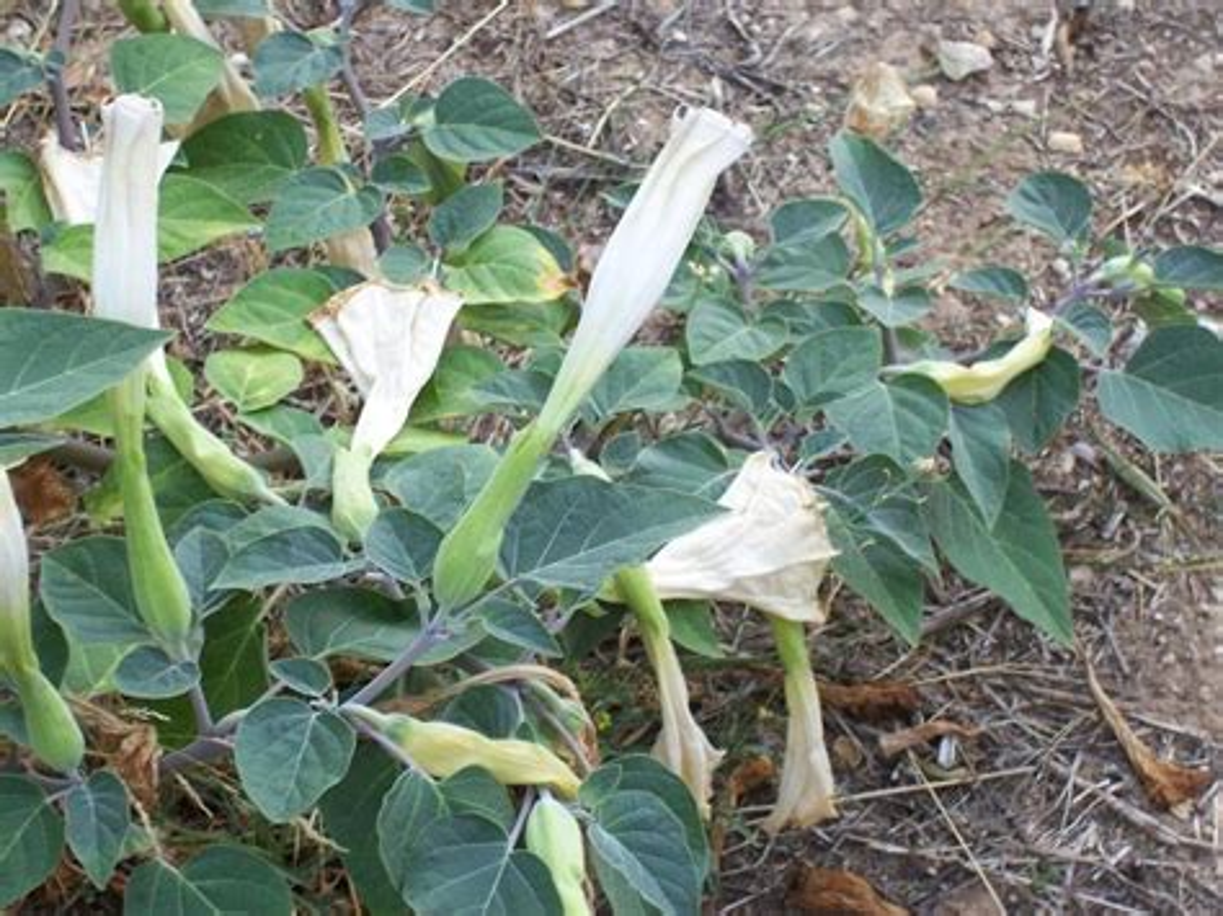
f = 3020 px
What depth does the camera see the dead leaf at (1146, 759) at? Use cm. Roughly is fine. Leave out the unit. 125
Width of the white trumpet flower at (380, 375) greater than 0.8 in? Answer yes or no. yes
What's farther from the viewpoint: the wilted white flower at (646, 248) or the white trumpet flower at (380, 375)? white trumpet flower
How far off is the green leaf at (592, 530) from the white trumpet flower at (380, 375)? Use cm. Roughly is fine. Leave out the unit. 24
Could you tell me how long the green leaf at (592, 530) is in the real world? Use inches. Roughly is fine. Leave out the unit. 3
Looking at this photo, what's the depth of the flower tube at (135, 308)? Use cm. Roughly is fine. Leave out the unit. 88
